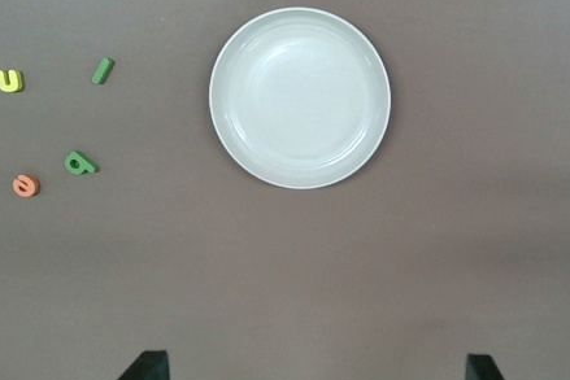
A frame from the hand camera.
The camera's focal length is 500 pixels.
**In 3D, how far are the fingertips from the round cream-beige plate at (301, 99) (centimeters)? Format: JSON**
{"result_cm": 44.0}

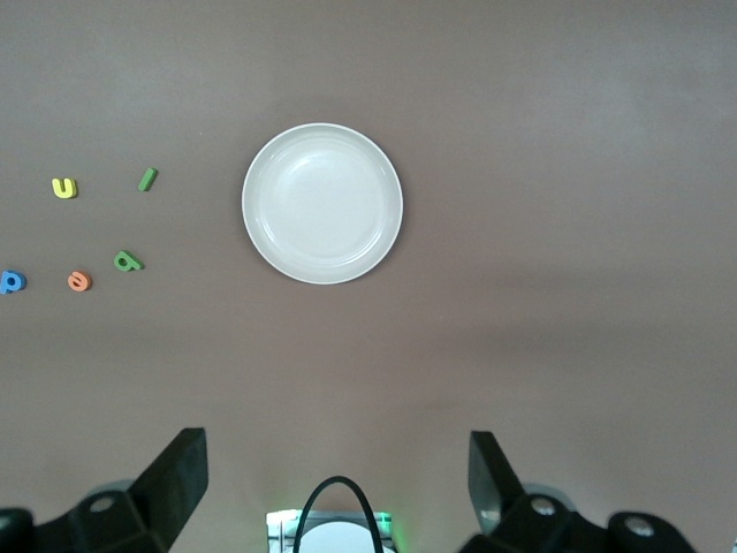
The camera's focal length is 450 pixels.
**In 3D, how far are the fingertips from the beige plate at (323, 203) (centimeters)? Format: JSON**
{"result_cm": 44.0}

